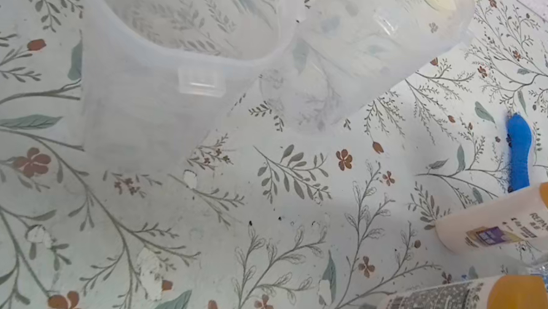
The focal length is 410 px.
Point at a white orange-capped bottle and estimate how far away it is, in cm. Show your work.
Location: (545, 210)
Opposite edges: (512, 193), (525, 240)
Span in the image = √((525 - 512)² + (240 - 193)²) = 49 px
Real span ≈ 3.5 cm
Distance from the camera = focal length × real span / span in the image = 410 × 3.5 / 49 = 29.3 cm
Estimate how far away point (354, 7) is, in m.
0.22
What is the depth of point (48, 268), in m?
0.21
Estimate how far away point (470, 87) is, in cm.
44.3
